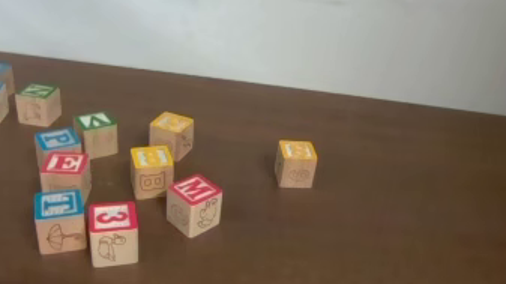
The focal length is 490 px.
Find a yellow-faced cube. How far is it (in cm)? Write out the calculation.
Pixel: (152, 161)
Opposite edges: (152, 146), (152, 197)
Size in pixels = 197 - 146 = 51 px
Physical size ≈ 4.1 cm
Distance from the camera = focal length * physical size / size in pixels = 490 * 4.1 / 51 = 39.4 cm
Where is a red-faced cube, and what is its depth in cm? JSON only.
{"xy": [65, 170], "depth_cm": 36.4}
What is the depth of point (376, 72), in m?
0.61
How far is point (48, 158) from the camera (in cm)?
37.0
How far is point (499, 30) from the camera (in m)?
0.58
